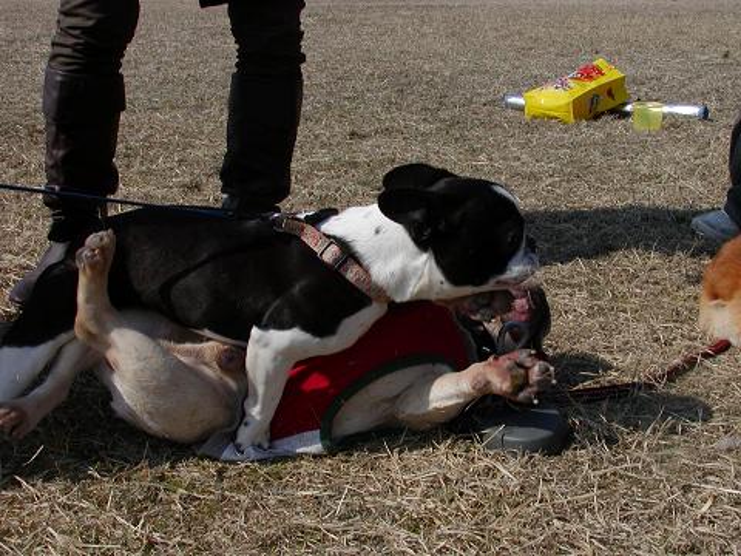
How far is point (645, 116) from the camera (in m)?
5.785
